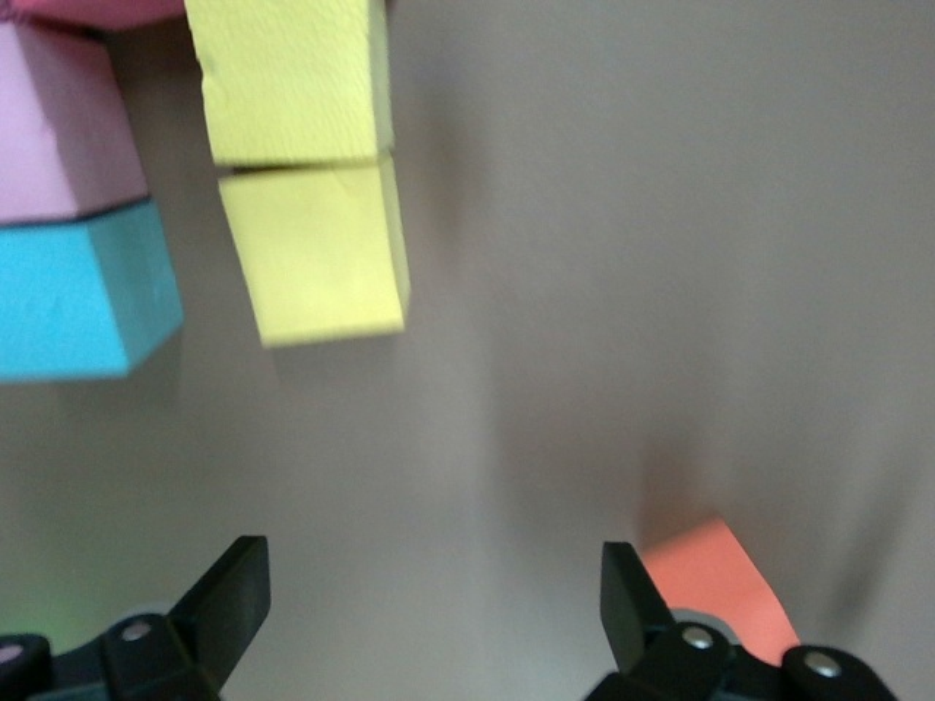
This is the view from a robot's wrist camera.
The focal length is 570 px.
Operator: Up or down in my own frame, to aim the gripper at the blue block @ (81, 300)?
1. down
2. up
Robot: 2
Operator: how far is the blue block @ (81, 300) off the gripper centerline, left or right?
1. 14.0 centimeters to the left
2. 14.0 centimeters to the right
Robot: 1
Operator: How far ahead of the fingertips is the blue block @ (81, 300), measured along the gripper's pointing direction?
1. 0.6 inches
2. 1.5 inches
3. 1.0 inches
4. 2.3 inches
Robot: 4
